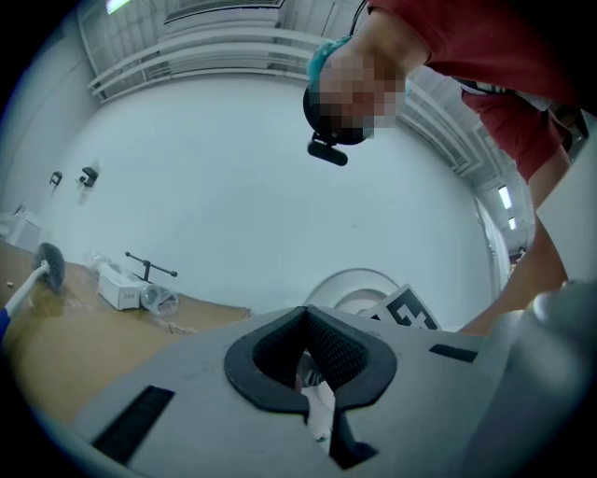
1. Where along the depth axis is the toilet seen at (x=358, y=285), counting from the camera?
31.3 centimetres
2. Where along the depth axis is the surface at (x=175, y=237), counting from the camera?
43.0 centimetres
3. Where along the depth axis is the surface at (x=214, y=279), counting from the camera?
42.8 centimetres
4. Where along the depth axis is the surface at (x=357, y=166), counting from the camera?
77.7 centimetres
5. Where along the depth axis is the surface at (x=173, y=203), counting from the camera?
46.3 centimetres
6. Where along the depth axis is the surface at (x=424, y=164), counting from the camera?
111.5 centimetres
